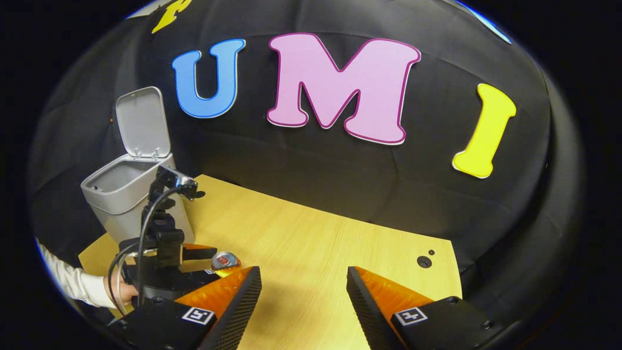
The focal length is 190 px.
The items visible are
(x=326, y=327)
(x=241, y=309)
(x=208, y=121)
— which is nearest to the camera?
(x=241, y=309)

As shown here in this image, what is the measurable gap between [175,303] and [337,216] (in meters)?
0.62

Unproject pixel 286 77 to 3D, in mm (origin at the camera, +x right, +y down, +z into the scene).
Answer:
(-56, -275, 402)

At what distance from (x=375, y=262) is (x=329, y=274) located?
146mm

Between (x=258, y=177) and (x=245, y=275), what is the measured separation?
56.1cm

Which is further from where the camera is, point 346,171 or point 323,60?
point 346,171

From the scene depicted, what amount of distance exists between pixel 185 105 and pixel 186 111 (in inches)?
1.04

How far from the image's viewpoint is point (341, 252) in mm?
487

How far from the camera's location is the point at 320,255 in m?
0.47

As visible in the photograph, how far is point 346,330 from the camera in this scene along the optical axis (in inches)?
10.24

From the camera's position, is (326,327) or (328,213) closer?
(326,327)

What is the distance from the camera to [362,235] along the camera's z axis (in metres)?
0.56

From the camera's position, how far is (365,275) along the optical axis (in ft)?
0.38

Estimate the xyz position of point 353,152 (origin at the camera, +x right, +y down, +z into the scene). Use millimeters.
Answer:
(109, -65, 473)

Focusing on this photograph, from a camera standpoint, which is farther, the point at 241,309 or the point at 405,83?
the point at 405,83

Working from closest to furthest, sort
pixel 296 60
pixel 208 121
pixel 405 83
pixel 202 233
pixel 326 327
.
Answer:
pixel 326 327
pixel 405 83
pixel 296 60
pixel 202 233
pixel 208 121

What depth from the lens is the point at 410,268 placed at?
17.07 inches

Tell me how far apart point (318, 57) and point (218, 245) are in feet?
2.01

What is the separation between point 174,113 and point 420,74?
2.683 ft

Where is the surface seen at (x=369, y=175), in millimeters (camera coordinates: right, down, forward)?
(161, -1, 497)

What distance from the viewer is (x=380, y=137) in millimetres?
422

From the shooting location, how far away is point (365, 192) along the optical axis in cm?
53.6

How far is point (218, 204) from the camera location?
629mm
